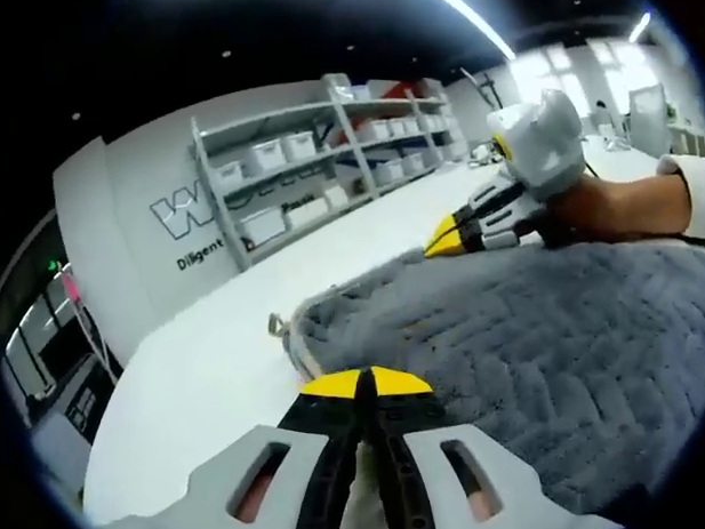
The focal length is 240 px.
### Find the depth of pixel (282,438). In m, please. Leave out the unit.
0.06

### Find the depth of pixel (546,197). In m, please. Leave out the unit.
0.14

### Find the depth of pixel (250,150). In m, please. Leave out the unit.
1.78

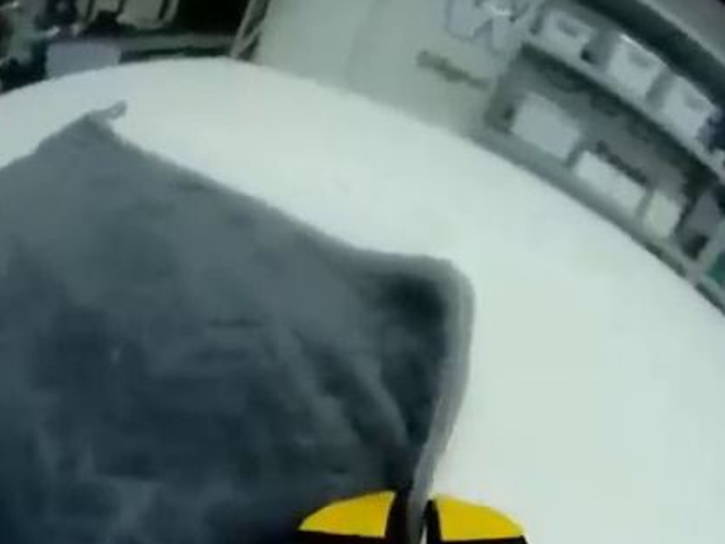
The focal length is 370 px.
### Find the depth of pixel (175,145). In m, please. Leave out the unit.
0.31

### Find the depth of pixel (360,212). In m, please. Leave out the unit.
0.30

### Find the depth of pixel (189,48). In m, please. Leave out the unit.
1.96

